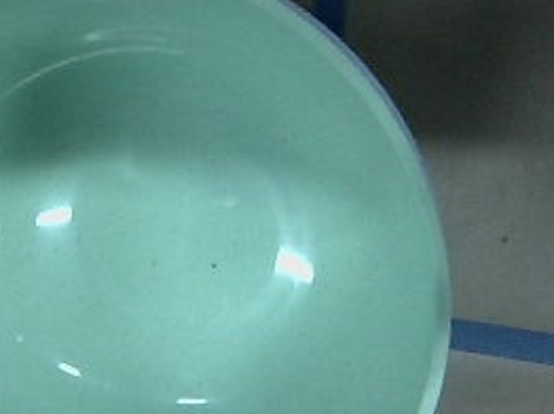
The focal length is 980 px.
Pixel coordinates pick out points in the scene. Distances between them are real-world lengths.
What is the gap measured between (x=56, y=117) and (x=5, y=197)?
2.8cm

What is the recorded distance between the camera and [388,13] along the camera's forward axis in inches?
11.03

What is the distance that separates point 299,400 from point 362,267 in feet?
0.131

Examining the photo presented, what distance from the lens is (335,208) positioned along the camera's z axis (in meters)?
0.275

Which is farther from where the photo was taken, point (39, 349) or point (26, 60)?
point (39, 349)

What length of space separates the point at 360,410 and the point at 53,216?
0.358 ft

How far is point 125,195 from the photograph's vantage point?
293 millimetres

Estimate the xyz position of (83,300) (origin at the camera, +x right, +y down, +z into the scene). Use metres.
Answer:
(-0.058, 0.028, 0.295)

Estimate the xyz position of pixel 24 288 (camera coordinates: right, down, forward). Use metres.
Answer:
(-0.075, 0.024, 0.288)

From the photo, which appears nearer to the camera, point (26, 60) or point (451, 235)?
point (26, 60)

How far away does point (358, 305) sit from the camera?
0.265 meters

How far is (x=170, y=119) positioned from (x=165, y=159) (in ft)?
0.043

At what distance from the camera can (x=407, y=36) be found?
0.922ft

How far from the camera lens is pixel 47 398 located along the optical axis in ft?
0.913

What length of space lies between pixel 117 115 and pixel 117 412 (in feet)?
0.282

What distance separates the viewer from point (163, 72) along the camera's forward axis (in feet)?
0.907

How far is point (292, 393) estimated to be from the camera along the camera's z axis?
0.273 m

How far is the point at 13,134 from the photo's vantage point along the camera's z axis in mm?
276

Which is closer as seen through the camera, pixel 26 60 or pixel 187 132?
pixel 26 60

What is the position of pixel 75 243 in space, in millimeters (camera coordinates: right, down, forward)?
(-61, 11, 295)

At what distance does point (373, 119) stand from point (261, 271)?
7.8cm
